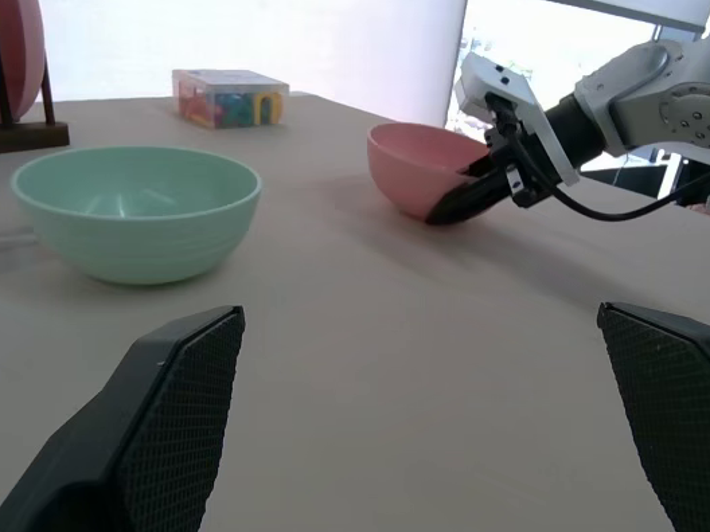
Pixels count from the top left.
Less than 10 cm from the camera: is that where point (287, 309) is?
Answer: Nope
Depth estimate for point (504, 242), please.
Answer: 42 cm
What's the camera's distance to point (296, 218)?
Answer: 42 cm
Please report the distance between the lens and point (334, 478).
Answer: 19 cm
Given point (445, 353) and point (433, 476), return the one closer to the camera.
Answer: Point (433, 476)
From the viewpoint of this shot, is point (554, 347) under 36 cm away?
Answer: Yep
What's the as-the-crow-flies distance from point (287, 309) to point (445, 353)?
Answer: 9 cm
